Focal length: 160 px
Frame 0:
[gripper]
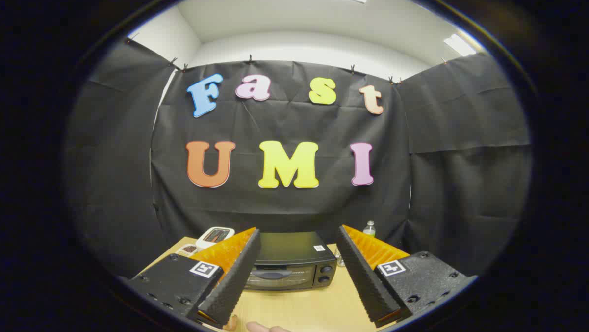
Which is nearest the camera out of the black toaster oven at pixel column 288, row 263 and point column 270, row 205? the black toaster oven at pixel column 288, row 263
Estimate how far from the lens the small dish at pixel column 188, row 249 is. 516 millimeters
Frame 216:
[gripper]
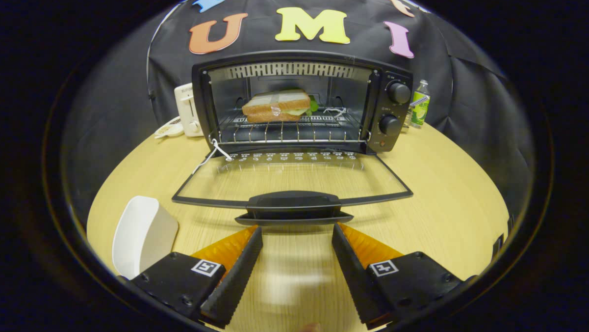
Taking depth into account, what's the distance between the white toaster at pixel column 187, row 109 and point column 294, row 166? 280 millimeters
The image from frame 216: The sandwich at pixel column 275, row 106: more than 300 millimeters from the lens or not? no
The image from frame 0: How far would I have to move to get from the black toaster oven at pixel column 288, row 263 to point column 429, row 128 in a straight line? 1256 millimeters
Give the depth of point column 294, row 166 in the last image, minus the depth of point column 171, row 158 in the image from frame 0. -504 millimeters
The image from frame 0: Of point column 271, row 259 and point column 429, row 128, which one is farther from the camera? point column 429, row 128
